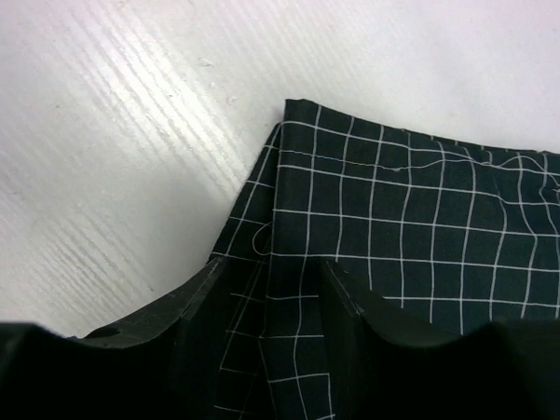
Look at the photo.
Prompt: Estimate depth: the spot at pixel 209,253.
Response: Approximately 15.3 cm

Prompt: What is the Euclidean distance between the spot at pixel 553,155 and the spot at pixel 360,119?
Response: Approximately 11.4 cm

Prompt: Quick one: the spot at pixel 558,96 nearer the lens than the spot at pixel 360,119?
Response: No

Prompt: How far is the spot at pixel 558,96 away from the spot at pixel 508,256?
Response: Approximately 9.5 cm

Prompt: Estimate how far from the lens the spot at pixel 508,256 is.
Response: Approximately 18.0 cm

Prompt: What's the distance between the spot at pixel 524,243 and the spot at pixel 506,208?
Response: Approximately 2.0 cm

Prompt: What's the camera's distance to the spot at pixel 506,208?
Response: Approximately 18.3 cm

Prompt: Determine whether the spot at pixel 553,155 is positioned at a distance of less than 9.2 cm from the camera.
Response: No

